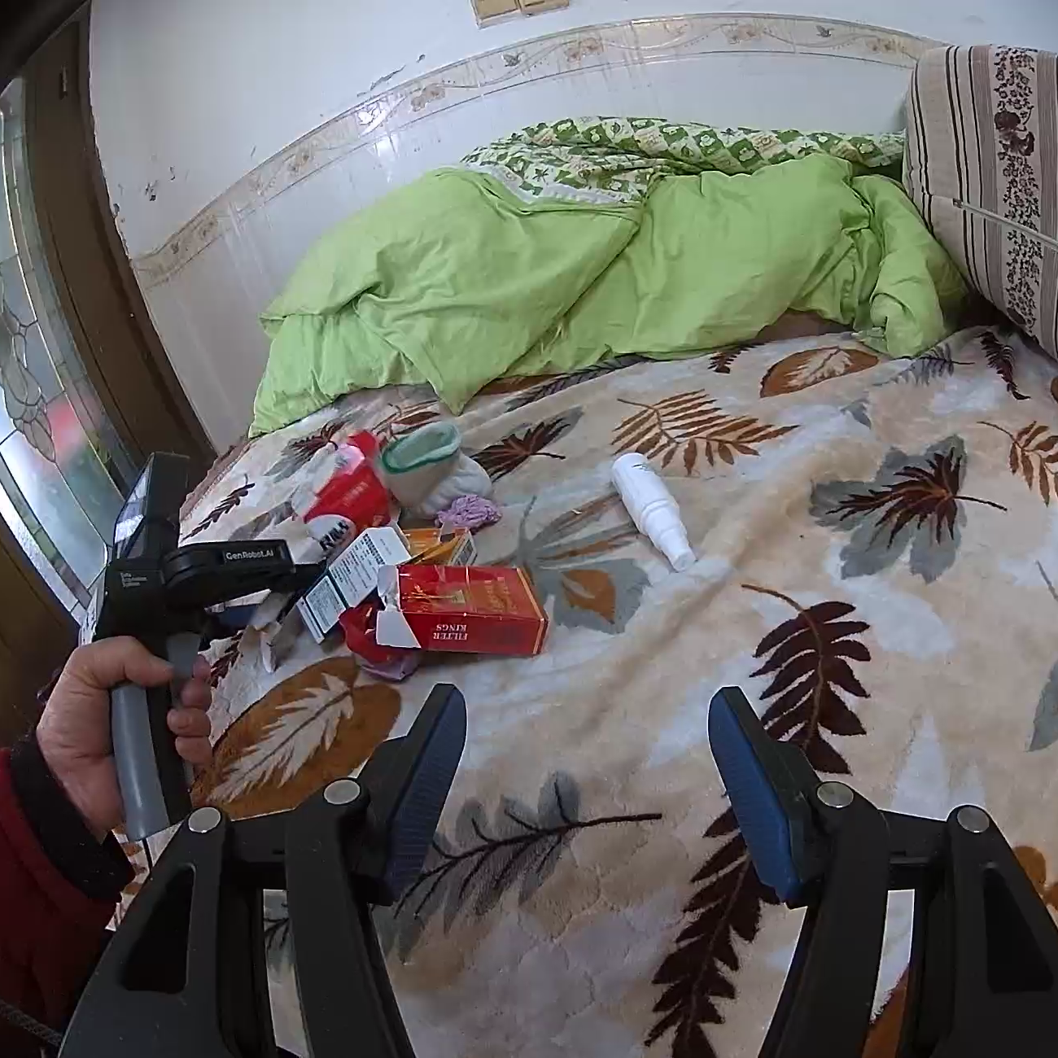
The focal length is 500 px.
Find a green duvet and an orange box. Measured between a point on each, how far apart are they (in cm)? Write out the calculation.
Green duvet: pixel (570, 244), depth: about 53.5 cm
Orange box: pixel (434, 608), depth: about 23.8 cm
Gap across the image: about 42.3 cm
Depth gap = 53.5 - 23.8 = 29.7 cm
Distance = sqrt(gap across the image^2 + depth gap^2) = sqrt(42.3^2 + 29.7^2) = 51.7 cm
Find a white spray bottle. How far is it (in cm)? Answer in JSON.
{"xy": [642, 490], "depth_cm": 31.9}
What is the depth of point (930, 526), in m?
0.261
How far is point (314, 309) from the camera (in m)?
0.585
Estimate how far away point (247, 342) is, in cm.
92.3
